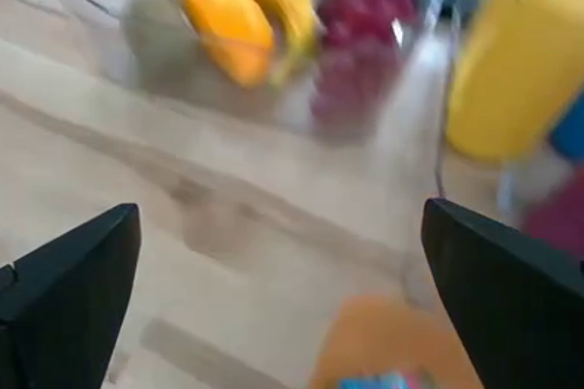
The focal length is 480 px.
<question>How far must you still advance to be level with the yellow bottle at pixel (528, 25)?</question>
<answer>Around 5.7 inches forward.</answer>
<question>Give the up/down error between the gripper's forward axis and the yellow bottle at pixel (528, 25), measured in the wrist camera view.</question>
<answer>Estimate: 1.1 inches up.</answer>
<question>Is the yellow bottle at pixel (528, 25) right of the gripper or left of it?</question>
<answer>It's right for the yellow bottle at pixel (528, 25).</answer>
